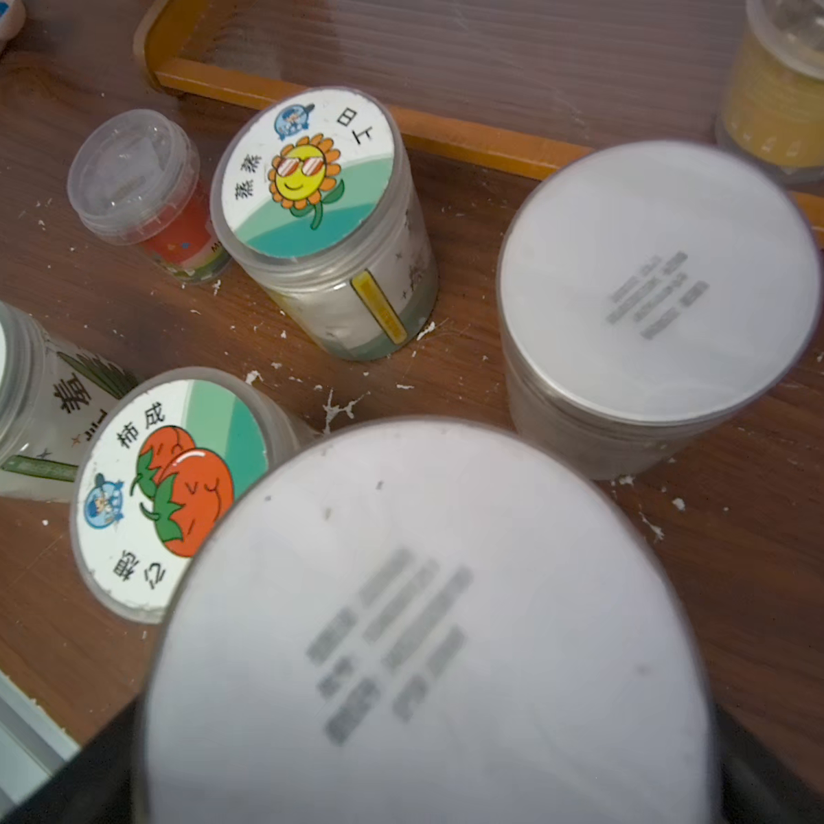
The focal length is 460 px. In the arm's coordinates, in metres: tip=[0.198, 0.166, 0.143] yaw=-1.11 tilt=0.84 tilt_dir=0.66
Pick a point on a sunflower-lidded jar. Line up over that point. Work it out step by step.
Sunflower-lidded jar: at (314, 198)
Spot straight below the gripper: (403, 678)
Offset right in the picture ≈ -0.047 m
Offset up in the picture ≈ 0.159 m
Picture right, in the arm's axes = (cos(yaw), sin(yaw)) = (cos(-1.11), sin(-1.11)) = (0.445, -0.896)
Picture up, in the arm's axes = (-sin(yaw), cos(yaw)) = (0.896, 0.445)
Move = offset right × picture right + offset up × picture up = -0.047 × (0.445, -0.896) + 0.159 × (0.896, 0.445) = (0.122, 0.113) m
Goal = tip + move = (0.198, 0.166) + (0.122, 0.113) = (0.320, 0.279) m
Length of the move = √(0.122² + 0.113²) = 0.166 m
Lined up before the move (within 0.02 m)? 0.166 ≥ 0.02, so no
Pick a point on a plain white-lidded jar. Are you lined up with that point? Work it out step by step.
Plain white-lidded jar: at (662, 272)
Spot straight below the gripper: (403, 678)
Offset right in the picture ≈ 0.072 m
Offset up in the picture ≈ 0.100 m
Picture right, in the arm's axes = (cos(yaw), sin(yaw)) = (cos(-1.11), sin(-1.11)) = (0.445, -0.896)
Picture up, in the arm's axes = (-sin(yaw), cos(yaw)) = (0.896, 0.445)
Move = offset right × picture right + offset up × picture up = 0.072 × (0.445, -0.896) + 0.100 × (0.896, 0.445) = (0.122, -0.020) m
Goal = tip + move = (0.198, 0.166) + (0.122, -0.020) = (0.320, 0.146) m
Length of the move = √(0.122² + (-0.020)²) = 0.124 m
Lined up (within 0.02 m)? 0.124 ≥ 0.02, so no
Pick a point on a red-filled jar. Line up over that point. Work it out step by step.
Red-filled jar: at (135, 187)
Spot straight below the gripper: (403, 678)
Offset right in the picture ≈ -0.163 m
Offset up in the picture ≈ 0.208 m
Picture right, in the arm's axes = (cos(yaw), sin(yaw)) = (cos(-1.11), sin(-1.11)) = (0.445, -0.896)
Picture up, in the arm's axes = (-sin(yaw), cos(yaw)) = (0.896, 0.445)
Move = offset right × picture right + offset up × picture up = -0.163 × (0.445, -0.896) + 0.208 × (0.896, 0.445) = (0.114, 0.239) m
Goal = tip + move = (0.198, 0.166) + (0.114, 0.239) = (0.312, 0.405) m
Length of the move = √(0.114² + 0.239²) = 0.265 m
Lined up before the move (within 0.02 m)? 0.265 ≥ 0.02, so no
